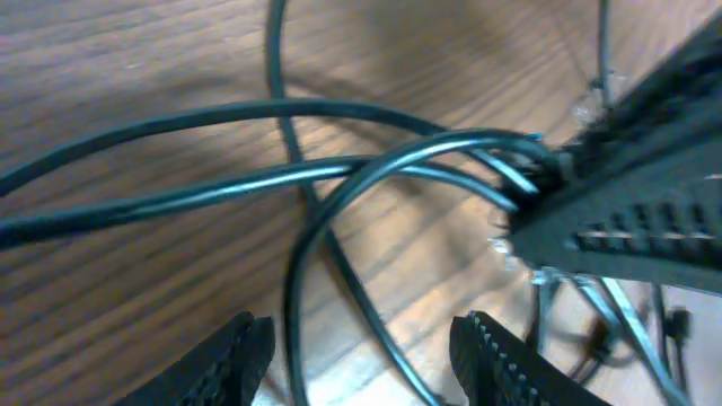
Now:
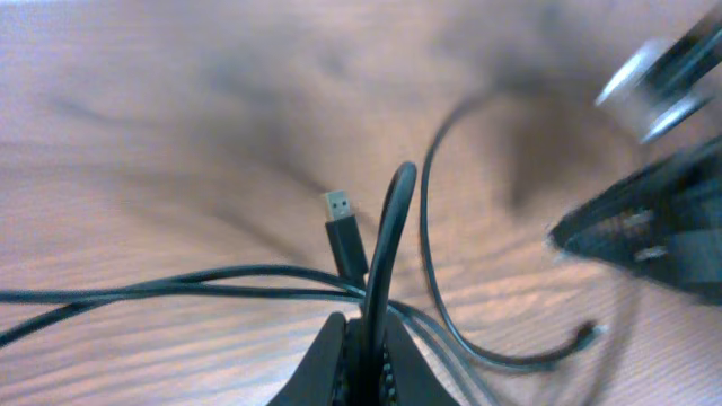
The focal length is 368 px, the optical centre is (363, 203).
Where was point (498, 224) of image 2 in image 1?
[381, 198]
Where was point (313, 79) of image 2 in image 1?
out of view
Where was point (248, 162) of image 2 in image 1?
out of view
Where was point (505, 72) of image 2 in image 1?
out of view
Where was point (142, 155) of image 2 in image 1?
out of view
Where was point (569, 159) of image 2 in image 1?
[469, 51]
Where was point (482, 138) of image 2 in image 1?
[312, 21]
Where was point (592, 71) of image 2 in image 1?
out of view
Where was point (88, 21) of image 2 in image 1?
out of view
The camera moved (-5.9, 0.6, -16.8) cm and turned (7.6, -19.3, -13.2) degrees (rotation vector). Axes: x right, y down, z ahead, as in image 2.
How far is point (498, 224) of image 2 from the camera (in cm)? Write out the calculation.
Match in image 1: (381, 198)
Lens distortion: small
With the camera's turn undone = (381, 198) rotated by (-7.6, 19.3, 13.2) degrees = (507, 268)
Disparity in y = 268 - 224 = 44 px
Pixels from centre = 268 - 203 = 65 px
Depth = (focal length × move down - pixels from centre × move ahead) / disparity = (368 × 0.6 - 65 × (-16.8)) / 44 = (220.8 - (-1092)) / 44 = 1312.8 / 44 = 29.8 cm
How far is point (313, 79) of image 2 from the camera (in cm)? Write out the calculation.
Match in image 1: out of view, so can't triangulate
Depth by eye ≈ 30.1 cm
